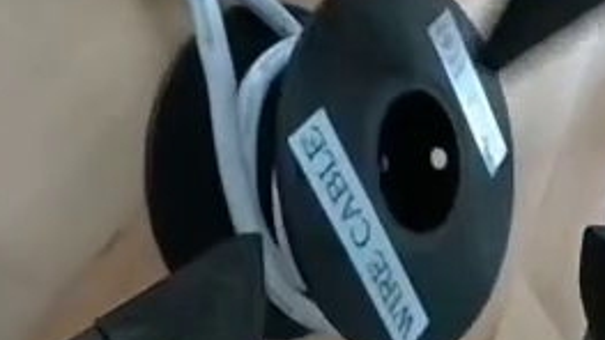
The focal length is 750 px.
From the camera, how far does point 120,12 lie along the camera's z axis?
122 millimetres

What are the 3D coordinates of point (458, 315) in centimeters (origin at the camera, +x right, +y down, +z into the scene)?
(2.7, 2.5, 12.6)

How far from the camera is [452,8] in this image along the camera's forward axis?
0.436ft

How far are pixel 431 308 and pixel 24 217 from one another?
64mm

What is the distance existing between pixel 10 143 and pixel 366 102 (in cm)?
5.3

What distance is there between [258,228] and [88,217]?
27mm

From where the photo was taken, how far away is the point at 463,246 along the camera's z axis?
0.128 m

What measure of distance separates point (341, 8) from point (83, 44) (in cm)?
4.1

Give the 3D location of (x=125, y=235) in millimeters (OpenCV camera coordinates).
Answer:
(-28, 10, 122)

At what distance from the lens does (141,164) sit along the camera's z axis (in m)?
0.124

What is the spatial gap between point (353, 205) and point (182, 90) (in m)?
0.038

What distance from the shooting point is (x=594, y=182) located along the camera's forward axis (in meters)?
0.263

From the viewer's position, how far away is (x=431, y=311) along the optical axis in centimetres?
12.2

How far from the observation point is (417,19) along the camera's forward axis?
0.418 ft

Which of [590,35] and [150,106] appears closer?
[150,106]

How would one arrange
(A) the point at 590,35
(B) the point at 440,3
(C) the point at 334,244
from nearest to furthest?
(C) the point at 334,244 → (B) the point at 440,3 → (A) the point at 590,35

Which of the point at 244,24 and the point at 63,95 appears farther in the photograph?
the point at 244,24

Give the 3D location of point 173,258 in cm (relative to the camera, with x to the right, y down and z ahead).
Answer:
(-2.1, 1.5, 12.7)

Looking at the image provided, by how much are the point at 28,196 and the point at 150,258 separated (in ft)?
0.077

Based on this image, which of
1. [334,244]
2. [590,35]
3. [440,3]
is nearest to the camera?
[334,244]

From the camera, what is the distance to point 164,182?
12.6cm

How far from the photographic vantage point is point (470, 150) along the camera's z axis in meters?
0.130

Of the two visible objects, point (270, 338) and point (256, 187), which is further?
point (270, 338)
